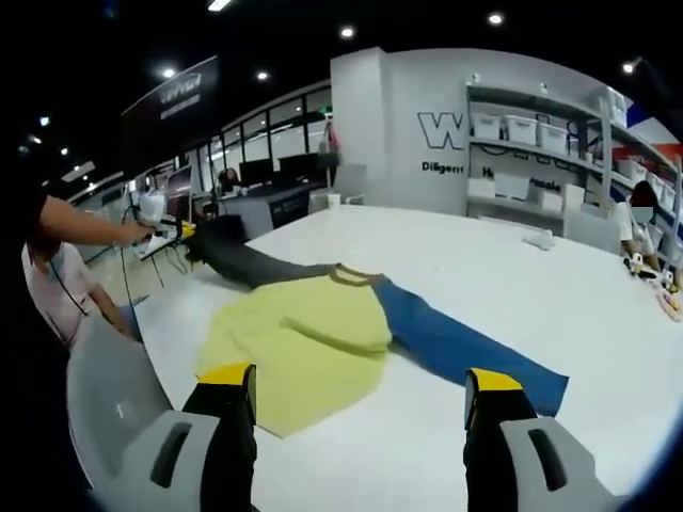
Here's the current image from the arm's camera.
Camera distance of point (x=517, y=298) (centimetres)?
41.0
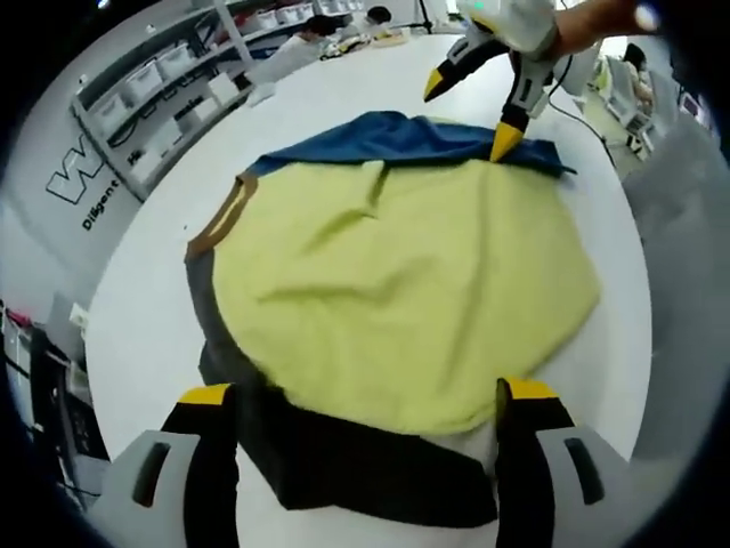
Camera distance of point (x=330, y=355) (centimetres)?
15.0
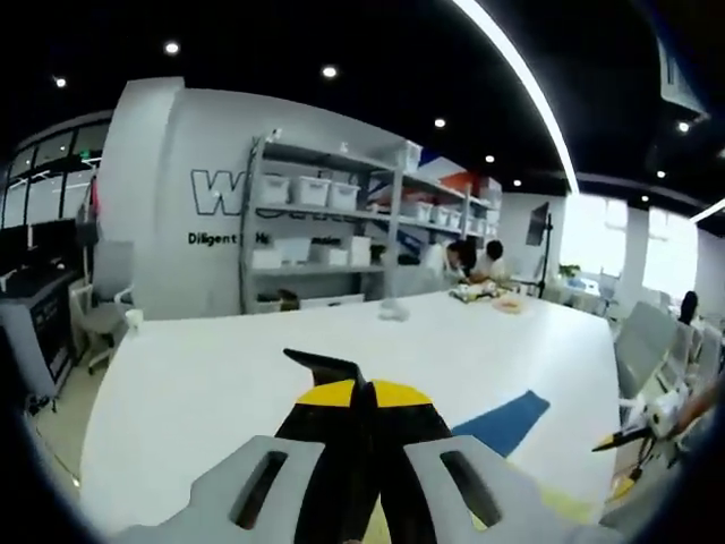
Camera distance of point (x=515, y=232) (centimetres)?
471.8
